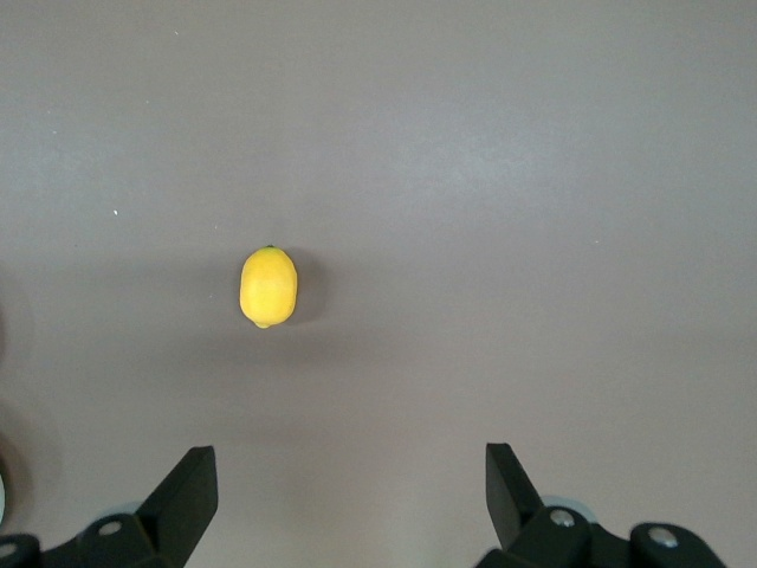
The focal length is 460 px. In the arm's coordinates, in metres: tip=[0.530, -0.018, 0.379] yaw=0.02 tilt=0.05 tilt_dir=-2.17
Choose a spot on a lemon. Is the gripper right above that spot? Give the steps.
Lemon: at (269, 275)
Going straight down, the gripper lands at: (378, 285)
Offset right in the image ≈ -0.115 m
Offset up in the image ≈ 0.022 m
Image right, in the arm's axes = (cos(yaw), sin(yaw)) = (cos(0.02), sin(0.02)) = (1.000, 0.020)
Image up, in the arm's axes = (-sin(yaw), cos(yaw)) = (-0.020, 1.000)
Move = offset right * image right + offset up * image up = -0.115 * (1.000, 0.020) + 0.022 * (-0.020, 1.000) = (-0.115, 0.020) m
New position = tip + move = (0.530, -0.018) + (-0.115, 0.020) = (0.415, 0.002) m
Length of the move = sqrt((-0.115)^2 + 0.020^2) = 0.117 m
Lined up (within 0.02 m)? 0.117 >= 0.02, so no
